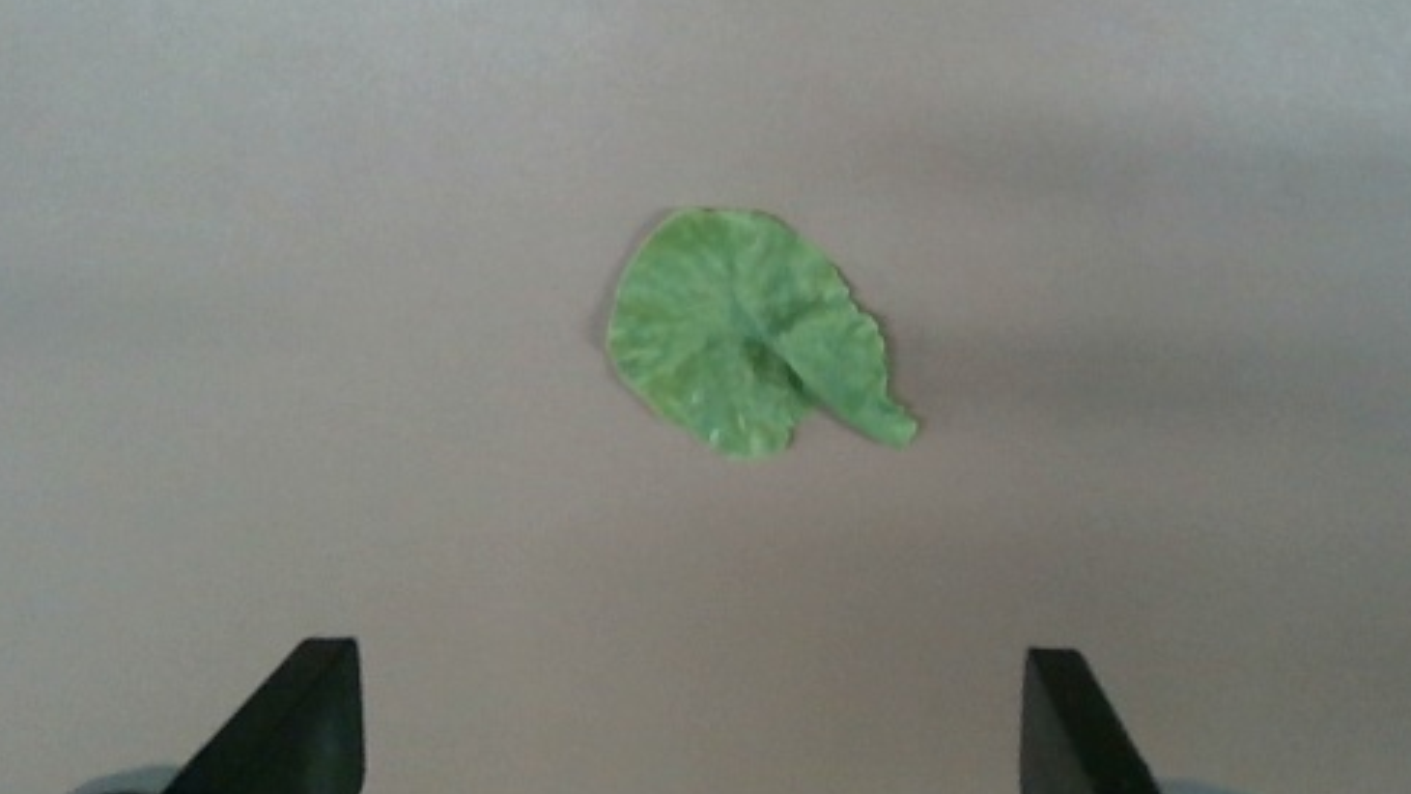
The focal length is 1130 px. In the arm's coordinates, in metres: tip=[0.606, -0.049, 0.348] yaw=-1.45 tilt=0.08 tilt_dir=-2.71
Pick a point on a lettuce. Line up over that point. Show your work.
Lettuce: pixel (751, 334)
Going straight down, the gripper lands at: (724, 295)
Gap right in the image ≈ 0.012 m
Gap up in the image ≈ -0.019 m
Image right, in the arm's axes = (cos(yaw), sin(yaw)) = (cos(-1.45), sin(-1.45)) = (0.121, -0.993)
Image up, in the arm's axes = (-sin(yaw), cos(yaw)) = (0.993, 0.121)
Move = gap right × image right + gap up × image up = 0.012 × (0.121, -0.993) + (-0.019) × (0.993, 0.121) = (-0.017, -0.014) m
Goal = tip + move = (0.606, -0.049) + (-0.017, -0.014) = (0.589, -0.063) m
Length of the move = √((-0.017)² + (-0.014)²) = 0.022 m
Lined up before moving (within 0.02 m)? 0.022 ≥ 0.02, so no
